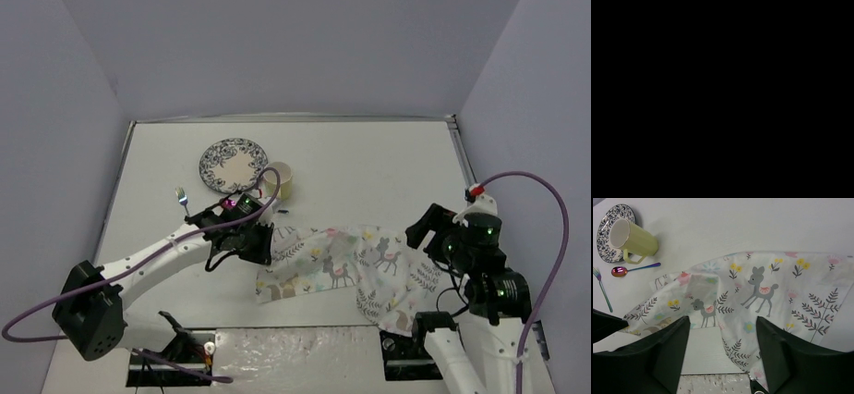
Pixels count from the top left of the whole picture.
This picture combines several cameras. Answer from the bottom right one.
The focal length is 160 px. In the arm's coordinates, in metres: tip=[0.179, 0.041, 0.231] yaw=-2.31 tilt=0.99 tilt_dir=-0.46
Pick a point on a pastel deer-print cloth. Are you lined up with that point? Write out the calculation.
Pastel deer-print cloth: at (764, 292)
Spot straight below the gripper: (764, 312)
Gap right in the picture ≈ 0.002 m
Gap up in the picture ≈ 0.045 m
Picture right, in the arm's axes = (cos(yaw), sin(yaw)) = (cos(-2.31), sin(-2.31)) = (-0.674, -0.739)
Picture up, in the arm's axes = (-sin(yaw), cos(yaw)) = (0.739, -0.674)
Move = gap right × picture right + gap up × picture up = 0.002 × (-0.674, -0.739) + 0.045 × (0.739, -0.674) = (0.032, -0.032) m
New position = tip + move = (0.179, 0.041) + (0.032, -0.032) = (0.211, 0.009) m
Length of the move = √(0.032² + (-0.032)²) = 0.045 m
Lined up (within 0.02 m)? 0.045 ≥ 0.02, so no
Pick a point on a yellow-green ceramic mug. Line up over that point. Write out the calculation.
Yellow-green ceramic mug: at (636, 241)
Spot straight below the gripper: (764, 312)
Gap right in the picture ≈ -0.317 m
Gap up in the picture ≈ 0.191 m
Picture right, in the arm's axes = (cos(yaw), sin(yaw)) = (cos(-2.31), sin(-2.31)) = (-0.674, -0.739)
Picture up, in the arm's axes = (-sin(yaw), cos(yaw)) = (0.739, -0.674)
Move = gap right × picture right + gap up × picture up = -0.317 × (-0.674, -0.739) + 0.191 × (0.739, -0.674) = (0.355, 0.106) m
New position = tip + move = (0.179, 0.041) + (0.355, 0.106) = (0.534, 0.147) m
Length of the move = √(0.355² + 0.106²) = 0.370 m
Lined up to begin with (within 0.02 m)? 0.370 ≥ 0.02, so no
